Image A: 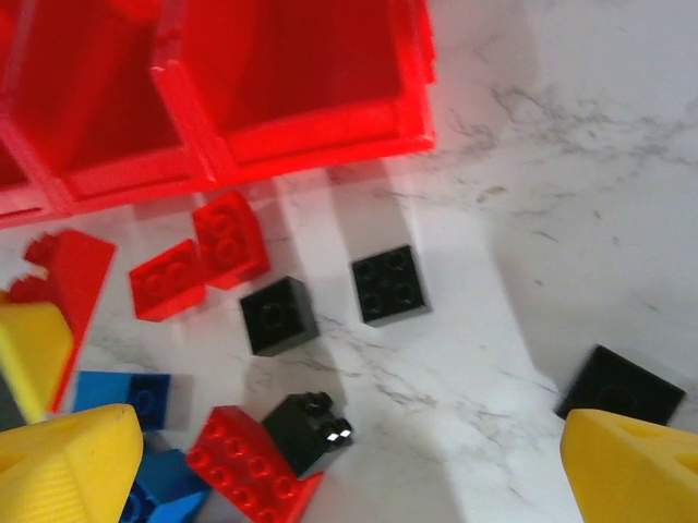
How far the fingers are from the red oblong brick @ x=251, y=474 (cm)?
13.0
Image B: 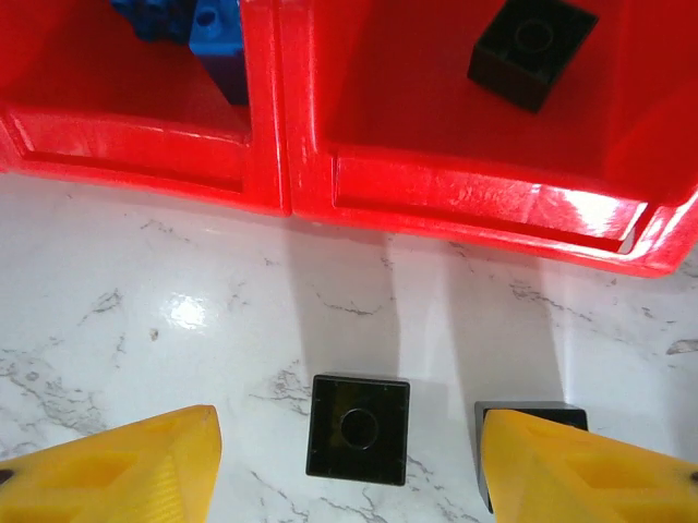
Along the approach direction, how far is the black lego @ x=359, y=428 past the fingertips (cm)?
3.4
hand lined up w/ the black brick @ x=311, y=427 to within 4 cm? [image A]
nope
